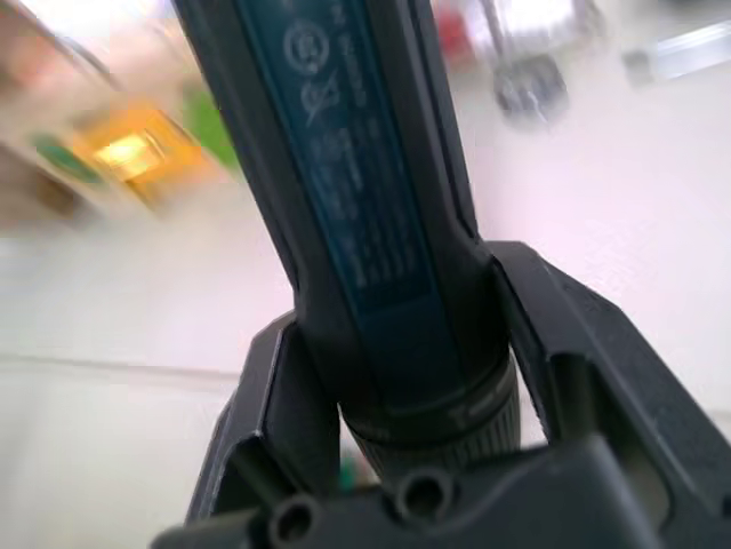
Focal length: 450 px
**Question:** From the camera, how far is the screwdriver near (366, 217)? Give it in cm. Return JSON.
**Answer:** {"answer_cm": 6.3}

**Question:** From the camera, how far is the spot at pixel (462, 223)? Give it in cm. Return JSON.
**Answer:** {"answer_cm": 6.9}

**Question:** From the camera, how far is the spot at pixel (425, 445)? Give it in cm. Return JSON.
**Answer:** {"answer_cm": 8.0}

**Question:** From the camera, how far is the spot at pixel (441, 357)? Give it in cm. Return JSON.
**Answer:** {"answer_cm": 7.3}

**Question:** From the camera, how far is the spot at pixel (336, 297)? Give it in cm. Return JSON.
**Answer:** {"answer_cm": 6.9}

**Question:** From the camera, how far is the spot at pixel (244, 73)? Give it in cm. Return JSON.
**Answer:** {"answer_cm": 5.8}

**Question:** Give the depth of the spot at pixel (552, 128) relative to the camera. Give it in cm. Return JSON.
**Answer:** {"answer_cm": 29.1}

